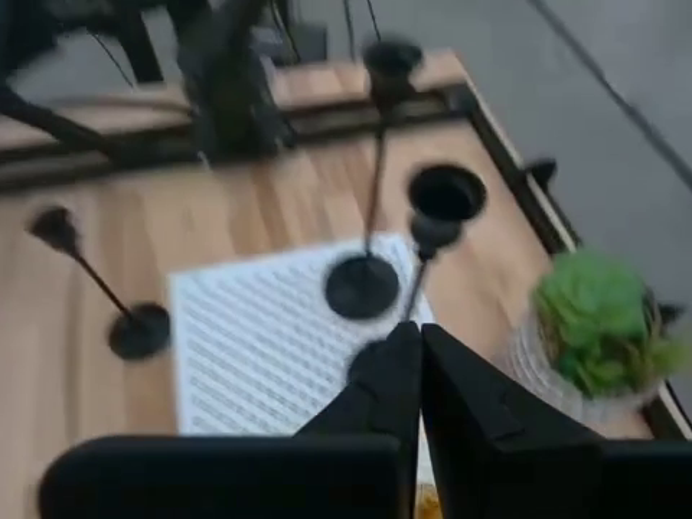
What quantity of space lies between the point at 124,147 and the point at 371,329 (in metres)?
0.456

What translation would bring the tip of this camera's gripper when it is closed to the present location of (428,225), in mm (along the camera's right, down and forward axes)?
(14, -32, 70)

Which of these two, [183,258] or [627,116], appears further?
[627,116]

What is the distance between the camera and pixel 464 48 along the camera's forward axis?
2.408 m

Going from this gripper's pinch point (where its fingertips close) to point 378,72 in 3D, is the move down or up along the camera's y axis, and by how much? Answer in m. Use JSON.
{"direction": "up", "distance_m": 0.111}

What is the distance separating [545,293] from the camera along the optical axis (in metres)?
0.418

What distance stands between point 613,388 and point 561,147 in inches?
73.65

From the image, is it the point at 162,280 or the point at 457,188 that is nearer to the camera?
the point at 457,188

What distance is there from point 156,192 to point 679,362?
2.080ft

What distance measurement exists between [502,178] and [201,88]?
0.440 metres

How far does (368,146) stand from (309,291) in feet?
1.197

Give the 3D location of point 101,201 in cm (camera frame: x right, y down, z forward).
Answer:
(-33.0, -7.9, 65.3)

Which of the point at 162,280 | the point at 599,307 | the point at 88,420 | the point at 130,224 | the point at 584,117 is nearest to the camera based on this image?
the point at 599,307

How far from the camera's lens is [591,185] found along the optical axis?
1.888m

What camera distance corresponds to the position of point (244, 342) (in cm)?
39.6

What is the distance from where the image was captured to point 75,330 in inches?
21.63

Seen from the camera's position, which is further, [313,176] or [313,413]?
[313,176]

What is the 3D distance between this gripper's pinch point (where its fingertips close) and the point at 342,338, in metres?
0.298

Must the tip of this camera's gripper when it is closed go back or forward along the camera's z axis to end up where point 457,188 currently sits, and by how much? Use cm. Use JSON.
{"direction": "forward", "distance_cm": 7.9}

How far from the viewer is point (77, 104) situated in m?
0.745

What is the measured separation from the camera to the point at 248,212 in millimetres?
644

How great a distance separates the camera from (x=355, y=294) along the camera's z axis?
16.12 inches

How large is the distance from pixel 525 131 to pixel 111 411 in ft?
6.635

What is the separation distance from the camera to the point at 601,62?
2371mm

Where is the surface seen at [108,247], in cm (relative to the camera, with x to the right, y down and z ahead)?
(-30.0, -1.6, 61.2)

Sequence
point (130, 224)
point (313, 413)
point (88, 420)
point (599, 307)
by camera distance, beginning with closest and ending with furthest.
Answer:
point (313, 413)
point (599, 307)
point (88, 420)
point (130, 224)

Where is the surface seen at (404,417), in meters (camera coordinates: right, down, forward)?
(0.008, 0.021, 0.062)
